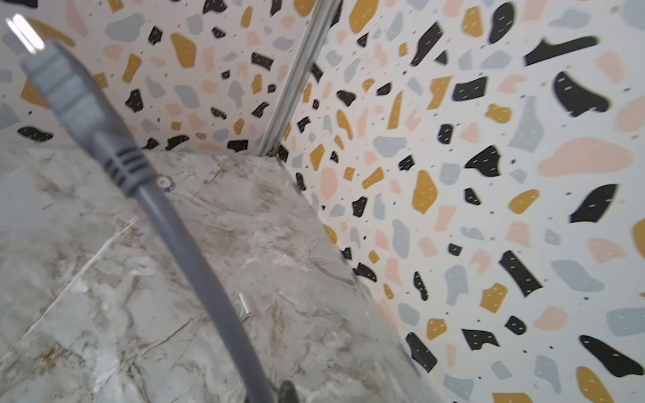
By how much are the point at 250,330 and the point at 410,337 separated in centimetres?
28.7

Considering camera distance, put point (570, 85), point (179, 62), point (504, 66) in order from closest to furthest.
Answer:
point (570, 85) < point (504, 66) < point (179, 62)

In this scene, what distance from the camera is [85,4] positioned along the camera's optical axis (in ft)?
1.415

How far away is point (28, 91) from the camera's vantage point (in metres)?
0.444

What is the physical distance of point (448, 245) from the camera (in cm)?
50.8

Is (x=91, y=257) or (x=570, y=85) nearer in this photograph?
(x=91, y=257)

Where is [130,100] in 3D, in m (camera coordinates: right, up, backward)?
(-0.361, 0.177, -0.546)

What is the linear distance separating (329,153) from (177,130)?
328 millimetres

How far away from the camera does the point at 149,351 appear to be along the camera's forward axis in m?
0.320

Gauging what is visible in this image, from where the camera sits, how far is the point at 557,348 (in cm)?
42.1

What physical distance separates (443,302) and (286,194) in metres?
0.344

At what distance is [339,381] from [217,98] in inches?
21.38

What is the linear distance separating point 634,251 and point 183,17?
666mm

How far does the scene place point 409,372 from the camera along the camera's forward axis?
497 millimetres

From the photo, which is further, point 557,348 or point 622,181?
point 557,348

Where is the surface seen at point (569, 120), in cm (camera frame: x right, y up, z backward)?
(27.3, 8.3, -41.2)

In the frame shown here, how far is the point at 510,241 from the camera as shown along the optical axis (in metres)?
0.453

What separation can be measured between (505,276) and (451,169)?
0.154 meters

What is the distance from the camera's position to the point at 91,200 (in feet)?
1.359

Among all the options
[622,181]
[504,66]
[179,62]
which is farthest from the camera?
[179,62]

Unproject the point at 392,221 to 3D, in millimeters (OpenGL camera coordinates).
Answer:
(116, -34, -573)

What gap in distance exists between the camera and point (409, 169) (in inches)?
21.59

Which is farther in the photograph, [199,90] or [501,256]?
[199,90]
